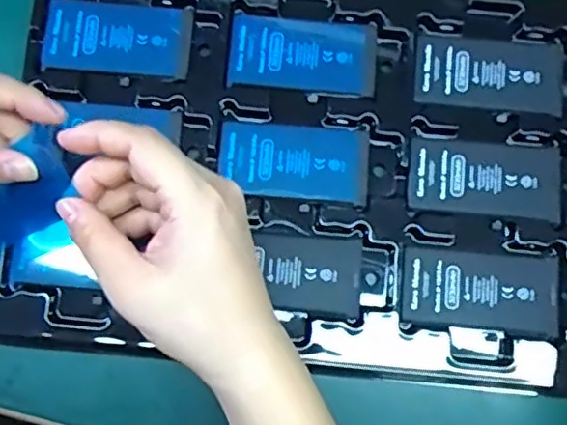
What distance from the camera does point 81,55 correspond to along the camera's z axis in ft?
1.211

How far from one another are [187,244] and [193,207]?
0.016m

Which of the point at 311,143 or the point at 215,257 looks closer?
the point at 215,257

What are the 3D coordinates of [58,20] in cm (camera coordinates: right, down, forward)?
(-13.1, -11.2, 37.0)

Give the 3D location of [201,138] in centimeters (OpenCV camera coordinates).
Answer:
(-4.7, -4.2, 36.7)

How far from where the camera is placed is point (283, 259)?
1.176 ft

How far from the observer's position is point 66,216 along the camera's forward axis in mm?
298

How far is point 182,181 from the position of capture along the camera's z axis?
272 mm

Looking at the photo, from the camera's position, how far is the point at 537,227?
1.211ft

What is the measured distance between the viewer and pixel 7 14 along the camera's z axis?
1.263 feet

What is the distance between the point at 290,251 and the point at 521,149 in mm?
145

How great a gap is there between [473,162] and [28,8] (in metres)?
0.276

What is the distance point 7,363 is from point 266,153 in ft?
0.611

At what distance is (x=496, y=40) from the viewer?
0.386 metres

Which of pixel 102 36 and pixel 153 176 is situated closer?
pixel 153 176

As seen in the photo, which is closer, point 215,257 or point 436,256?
point 215,257

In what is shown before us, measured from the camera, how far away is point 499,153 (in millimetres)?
376

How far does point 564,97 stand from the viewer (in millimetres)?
382

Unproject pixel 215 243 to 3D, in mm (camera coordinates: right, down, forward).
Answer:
(-29, 13, 275)

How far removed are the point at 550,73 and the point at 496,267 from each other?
11.8 centimetres

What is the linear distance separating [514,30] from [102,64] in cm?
24.1
